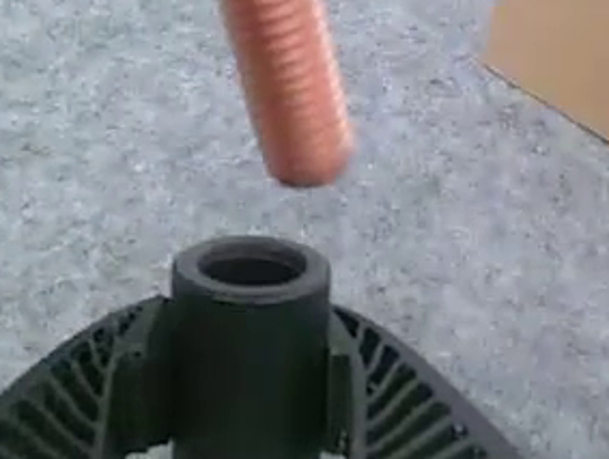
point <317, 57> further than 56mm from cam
Yes
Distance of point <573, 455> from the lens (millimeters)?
269mm
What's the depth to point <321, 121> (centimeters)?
11.2cm
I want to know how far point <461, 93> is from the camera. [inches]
14.1in
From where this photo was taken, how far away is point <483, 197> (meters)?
0.326m
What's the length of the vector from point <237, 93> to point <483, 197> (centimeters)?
9.6cm
